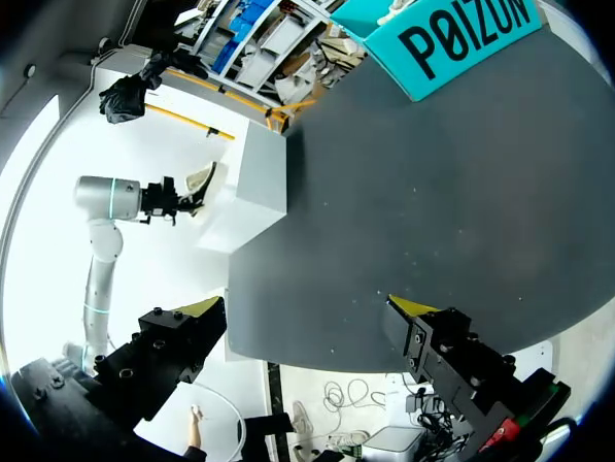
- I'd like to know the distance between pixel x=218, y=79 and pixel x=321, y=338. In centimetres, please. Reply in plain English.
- As the crow flies, pixel x=218, y=79 to pixel x=321, y=338 is 256.0 cm.
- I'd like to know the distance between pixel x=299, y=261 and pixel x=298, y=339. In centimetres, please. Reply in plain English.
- As the crow flies, pixel x=299, y=261 to pixel x=298, y=339 is 16.8 cm.
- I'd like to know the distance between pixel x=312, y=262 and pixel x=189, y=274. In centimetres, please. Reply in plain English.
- As the crow flies, pixel x=312, y=262 to pixel x=189, y=274 is 125.5 cm.
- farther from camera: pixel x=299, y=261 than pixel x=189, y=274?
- No.
